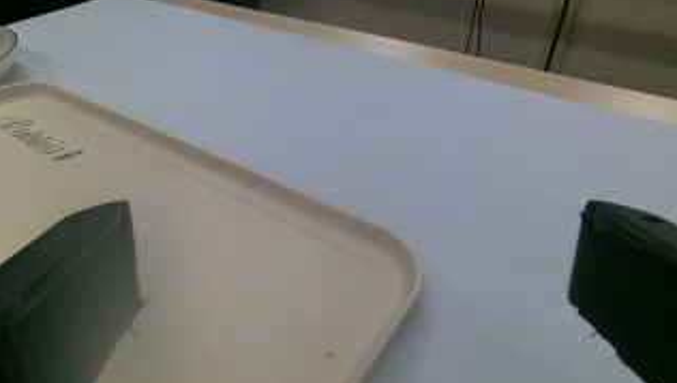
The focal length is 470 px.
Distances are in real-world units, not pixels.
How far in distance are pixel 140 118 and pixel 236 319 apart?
21.4 centimetres

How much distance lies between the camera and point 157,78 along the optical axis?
41.0cm

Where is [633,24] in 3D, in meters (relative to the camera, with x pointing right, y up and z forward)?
(0.766, 0.436, 1.247)

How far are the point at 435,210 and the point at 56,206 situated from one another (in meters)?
0.221

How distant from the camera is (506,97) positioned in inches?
15.10

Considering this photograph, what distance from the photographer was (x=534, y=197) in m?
0.280

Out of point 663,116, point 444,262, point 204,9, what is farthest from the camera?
point 204,9

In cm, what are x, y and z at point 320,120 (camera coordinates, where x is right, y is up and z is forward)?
(-1.4, 5.3, 34.9)

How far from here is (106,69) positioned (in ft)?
1.389

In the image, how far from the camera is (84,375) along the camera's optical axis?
0.071 m

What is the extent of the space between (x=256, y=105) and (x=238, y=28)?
18.8cm

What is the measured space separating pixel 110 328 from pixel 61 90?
35.6 cm

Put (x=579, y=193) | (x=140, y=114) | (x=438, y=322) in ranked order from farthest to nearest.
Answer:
(x=140, y=114) > (x=579, y=193) > (x=438, y=322)

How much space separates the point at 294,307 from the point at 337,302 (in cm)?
2.0

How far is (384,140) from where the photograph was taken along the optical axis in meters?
0.330

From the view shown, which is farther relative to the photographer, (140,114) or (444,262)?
(140,114)

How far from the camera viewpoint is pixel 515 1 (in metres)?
1.334

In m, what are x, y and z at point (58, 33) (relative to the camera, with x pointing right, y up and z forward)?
(-0.317, 0.180, 0.505)

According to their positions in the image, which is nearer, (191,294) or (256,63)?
(191,294)

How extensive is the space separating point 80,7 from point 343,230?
1.787 feet

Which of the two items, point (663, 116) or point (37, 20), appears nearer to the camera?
point (663, 116)

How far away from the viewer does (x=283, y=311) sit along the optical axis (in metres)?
0.210

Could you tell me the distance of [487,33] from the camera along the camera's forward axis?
55.42 inches
